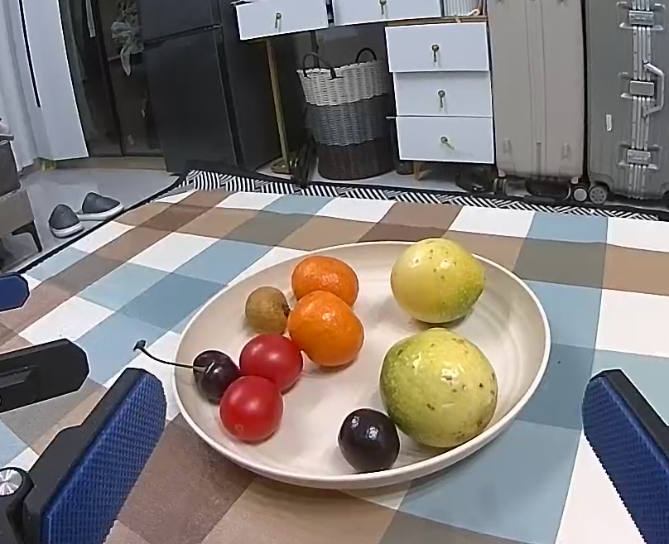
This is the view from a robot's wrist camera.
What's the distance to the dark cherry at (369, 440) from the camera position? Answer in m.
About 0.22 metres.
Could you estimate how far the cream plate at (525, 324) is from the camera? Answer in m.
About 0.28 metres.
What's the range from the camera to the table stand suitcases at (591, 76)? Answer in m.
About 1.40 metres.
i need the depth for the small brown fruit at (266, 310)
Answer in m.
About 0.32 metres.
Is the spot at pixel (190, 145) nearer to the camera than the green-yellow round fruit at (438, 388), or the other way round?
The green-yellow round fruit at (438, 388).
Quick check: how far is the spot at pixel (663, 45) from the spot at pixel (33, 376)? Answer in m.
About 1.71 metres.
